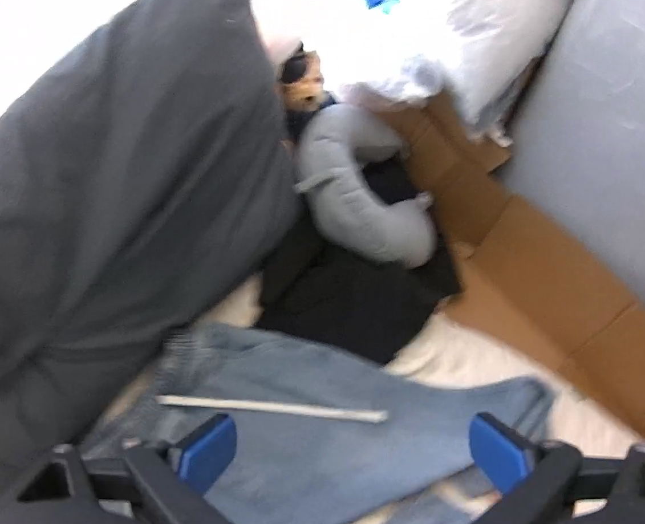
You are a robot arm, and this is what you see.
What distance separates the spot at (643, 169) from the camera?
58.6cm

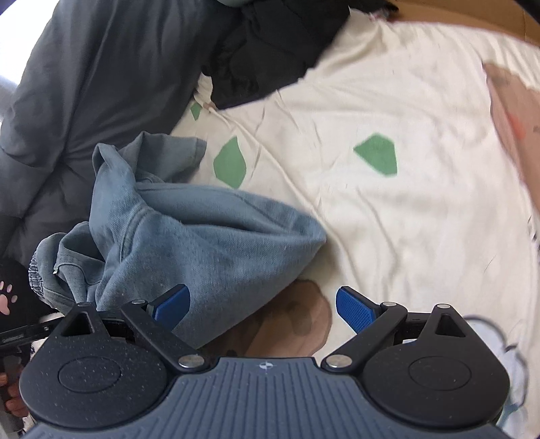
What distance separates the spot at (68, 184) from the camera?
38.7cm

